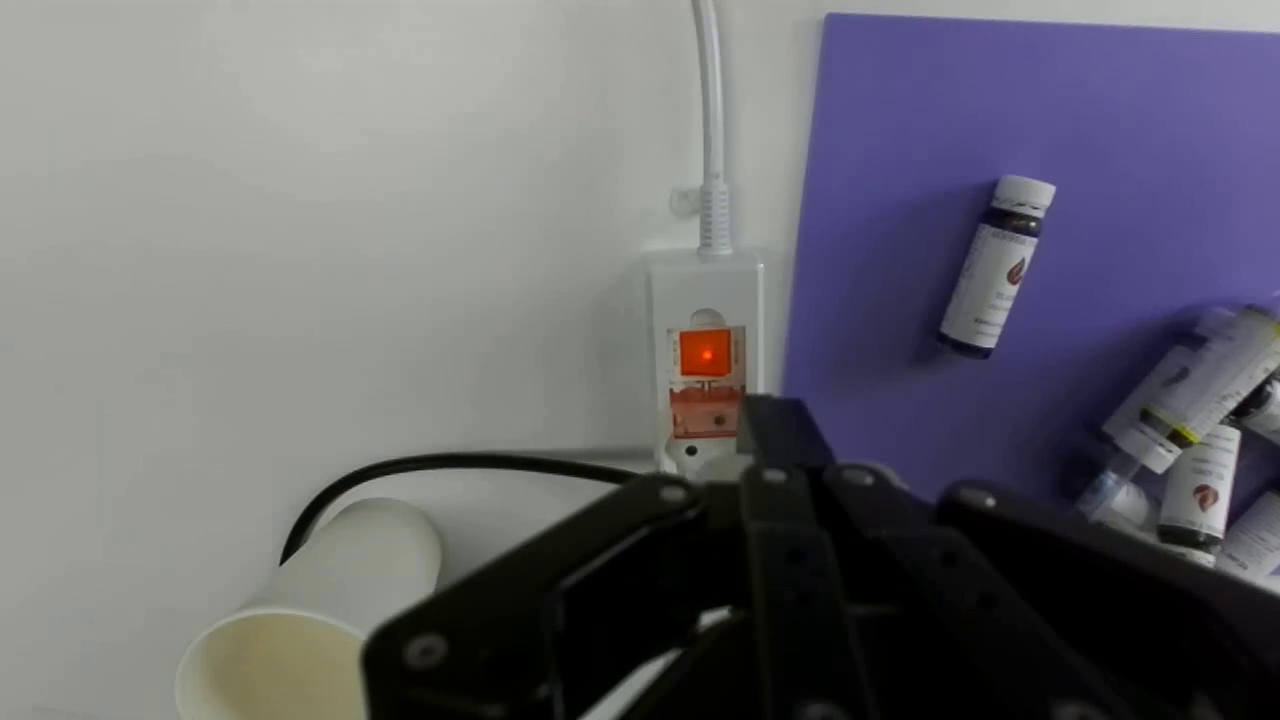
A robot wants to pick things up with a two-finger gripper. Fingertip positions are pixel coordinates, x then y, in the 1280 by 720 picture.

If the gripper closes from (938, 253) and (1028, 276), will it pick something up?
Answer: Yes

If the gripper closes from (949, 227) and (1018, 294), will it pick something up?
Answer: Yes

